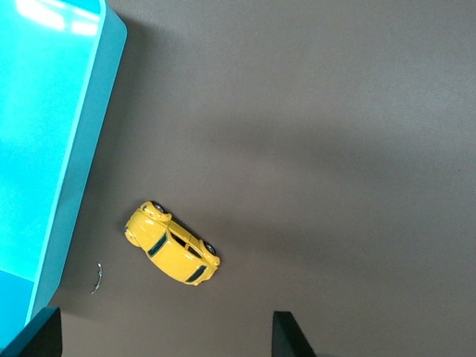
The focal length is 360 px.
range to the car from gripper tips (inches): 7.5
